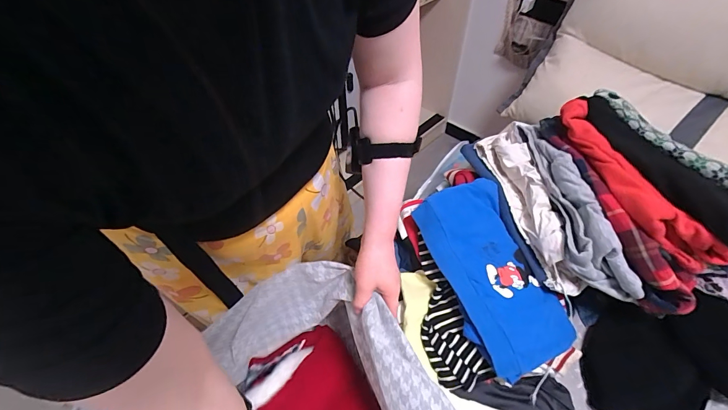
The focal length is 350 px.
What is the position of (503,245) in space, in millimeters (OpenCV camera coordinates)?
(283, 82, 708)

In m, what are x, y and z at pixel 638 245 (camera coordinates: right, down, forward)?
(0.481, 0.071, 0.612)

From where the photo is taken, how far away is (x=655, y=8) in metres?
1.045

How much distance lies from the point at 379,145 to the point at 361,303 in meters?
0.222

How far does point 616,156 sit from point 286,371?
28.17 inches

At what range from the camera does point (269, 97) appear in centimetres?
27.9

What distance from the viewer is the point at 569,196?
69.0cm

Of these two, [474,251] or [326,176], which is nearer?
[326,176]

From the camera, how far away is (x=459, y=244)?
0.687m

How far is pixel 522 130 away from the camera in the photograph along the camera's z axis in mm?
805

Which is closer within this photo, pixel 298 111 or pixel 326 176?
pixel 298 111

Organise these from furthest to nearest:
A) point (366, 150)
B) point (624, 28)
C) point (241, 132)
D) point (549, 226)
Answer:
1. point (624, 28)
2. point (549, 226)
3. point (366, 150)
4. point (241, 132)

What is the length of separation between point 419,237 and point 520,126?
0.361 metres

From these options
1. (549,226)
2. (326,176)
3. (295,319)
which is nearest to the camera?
(326,176)

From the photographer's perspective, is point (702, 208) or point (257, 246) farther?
point (702, 208)

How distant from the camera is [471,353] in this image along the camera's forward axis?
2.165ft

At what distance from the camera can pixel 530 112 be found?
1241 millimetres

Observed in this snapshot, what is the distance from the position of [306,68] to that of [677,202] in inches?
26.03

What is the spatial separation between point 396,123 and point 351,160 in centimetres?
10.8

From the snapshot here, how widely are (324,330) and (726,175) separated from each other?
76.8 cm

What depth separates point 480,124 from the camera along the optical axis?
5.727 feet

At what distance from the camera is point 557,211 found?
685 mm

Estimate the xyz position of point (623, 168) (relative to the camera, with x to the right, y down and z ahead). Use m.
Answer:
(0.481, -0.068, 0.648)
